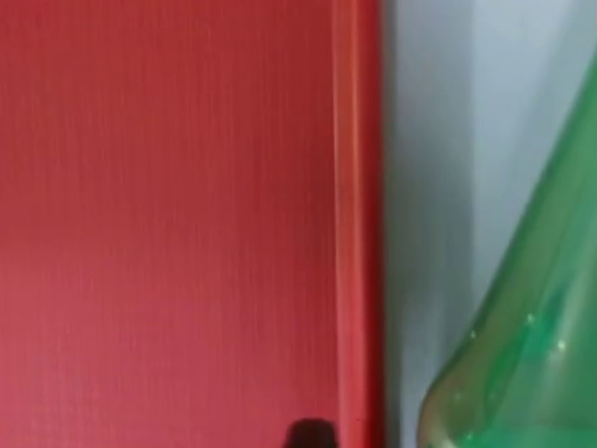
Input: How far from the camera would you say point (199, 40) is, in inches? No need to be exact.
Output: 6 inches or so.
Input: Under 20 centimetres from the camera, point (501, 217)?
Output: yes
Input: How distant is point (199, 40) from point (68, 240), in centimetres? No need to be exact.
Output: roughly 5 centimetres
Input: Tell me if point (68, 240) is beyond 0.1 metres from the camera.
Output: yes
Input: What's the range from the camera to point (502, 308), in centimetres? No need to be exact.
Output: It's about 13 centimetres away.
